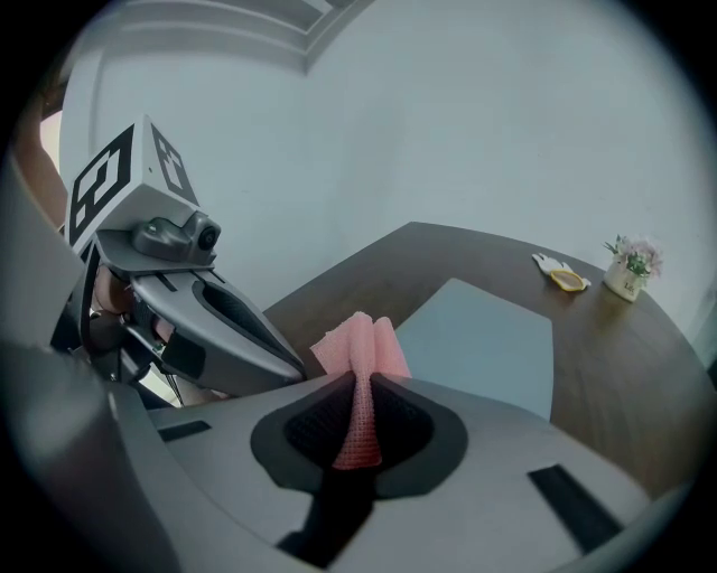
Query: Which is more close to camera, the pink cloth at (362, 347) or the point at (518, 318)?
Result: the pink cloth at (362, 347)
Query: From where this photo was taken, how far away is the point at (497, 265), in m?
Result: 0.311 m
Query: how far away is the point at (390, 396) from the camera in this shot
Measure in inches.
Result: 3.1 in
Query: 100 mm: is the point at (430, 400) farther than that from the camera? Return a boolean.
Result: false
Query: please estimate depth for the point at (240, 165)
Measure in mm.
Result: 529 mm
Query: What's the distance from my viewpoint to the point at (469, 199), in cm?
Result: 54.1 cm
